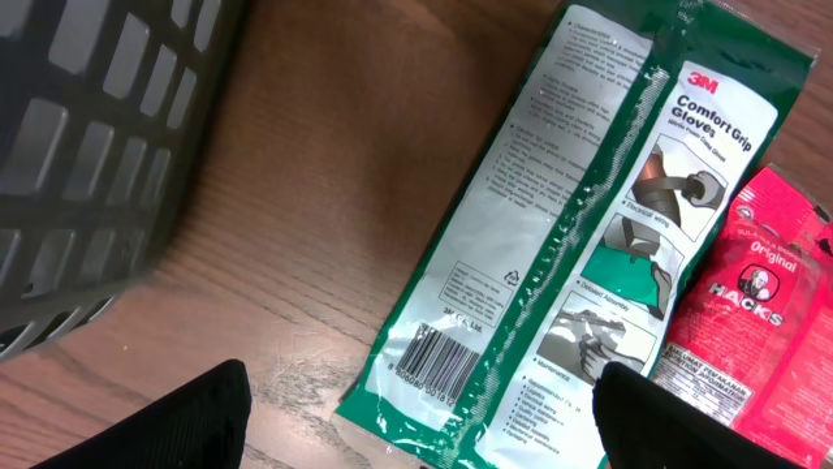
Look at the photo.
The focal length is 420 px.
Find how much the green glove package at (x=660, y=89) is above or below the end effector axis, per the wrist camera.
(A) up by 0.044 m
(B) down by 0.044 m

A

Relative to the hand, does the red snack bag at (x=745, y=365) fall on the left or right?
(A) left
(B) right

B

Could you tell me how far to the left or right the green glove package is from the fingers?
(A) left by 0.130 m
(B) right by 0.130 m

B

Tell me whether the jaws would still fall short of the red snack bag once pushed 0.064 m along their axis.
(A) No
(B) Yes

B

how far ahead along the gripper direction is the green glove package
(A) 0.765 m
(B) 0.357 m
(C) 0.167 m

C

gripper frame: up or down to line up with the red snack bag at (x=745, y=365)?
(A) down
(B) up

A

